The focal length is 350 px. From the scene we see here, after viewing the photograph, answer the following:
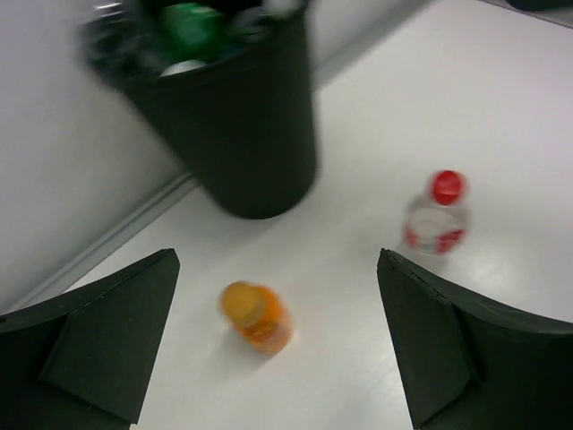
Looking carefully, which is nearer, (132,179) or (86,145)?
(86,145)

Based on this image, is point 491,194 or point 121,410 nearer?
point 121,410

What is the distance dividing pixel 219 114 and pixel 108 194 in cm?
33.4

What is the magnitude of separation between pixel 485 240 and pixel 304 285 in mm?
232

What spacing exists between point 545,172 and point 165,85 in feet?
1.577

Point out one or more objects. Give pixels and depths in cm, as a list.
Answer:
- bin (242, 125): 33.9 cm
- orange bottle (256, 316): 33.7 cm

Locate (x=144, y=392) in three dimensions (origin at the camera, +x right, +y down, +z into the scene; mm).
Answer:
(-50, 61, 120)

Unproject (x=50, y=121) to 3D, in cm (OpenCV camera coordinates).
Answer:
(-30.7, -12.1, 44.6)

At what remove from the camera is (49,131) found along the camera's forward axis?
451mm

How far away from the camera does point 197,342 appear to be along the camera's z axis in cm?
43.8

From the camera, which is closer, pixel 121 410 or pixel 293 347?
pixel 121 410

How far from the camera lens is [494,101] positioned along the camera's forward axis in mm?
541

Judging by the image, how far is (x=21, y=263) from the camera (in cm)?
53.0

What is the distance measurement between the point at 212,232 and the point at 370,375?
0.286 metres

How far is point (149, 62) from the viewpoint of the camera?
321 mm

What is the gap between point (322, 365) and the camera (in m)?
0.397

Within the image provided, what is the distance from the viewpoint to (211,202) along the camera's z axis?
547 mm

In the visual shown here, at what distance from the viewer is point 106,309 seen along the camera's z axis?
0.310 ft
